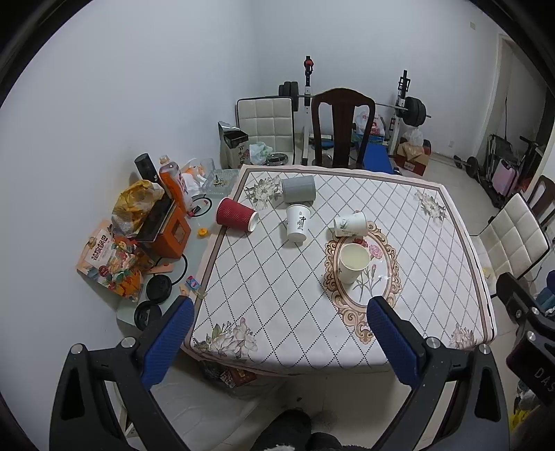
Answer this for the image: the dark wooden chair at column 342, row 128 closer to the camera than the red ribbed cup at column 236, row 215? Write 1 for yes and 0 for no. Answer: 0
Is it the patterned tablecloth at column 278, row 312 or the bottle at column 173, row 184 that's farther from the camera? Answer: bottle
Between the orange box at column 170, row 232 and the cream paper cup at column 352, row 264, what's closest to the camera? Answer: cream paper cup
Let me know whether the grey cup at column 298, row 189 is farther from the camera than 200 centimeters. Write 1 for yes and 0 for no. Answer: 0
